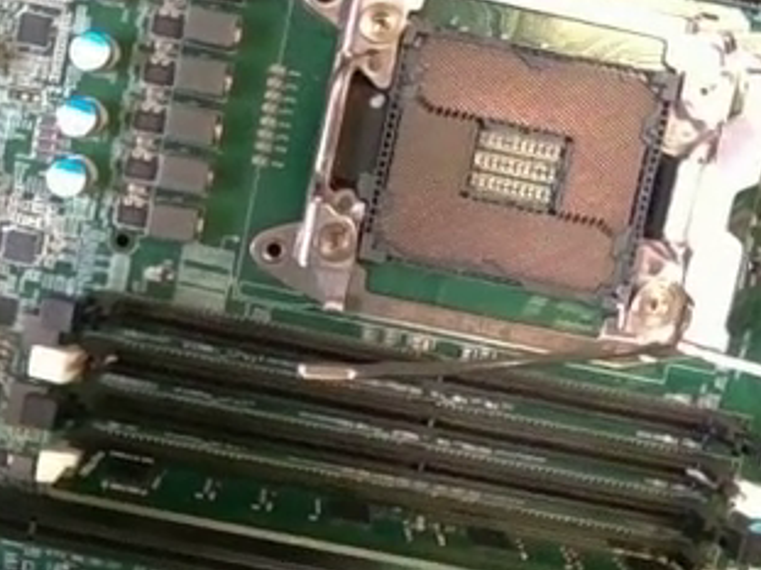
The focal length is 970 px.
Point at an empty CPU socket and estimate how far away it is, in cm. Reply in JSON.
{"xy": [505, 160], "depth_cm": 20.8}
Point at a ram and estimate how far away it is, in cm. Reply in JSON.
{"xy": [517, 558], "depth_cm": 19.6}
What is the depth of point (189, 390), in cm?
21.0
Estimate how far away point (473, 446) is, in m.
0.212
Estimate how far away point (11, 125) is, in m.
0.207
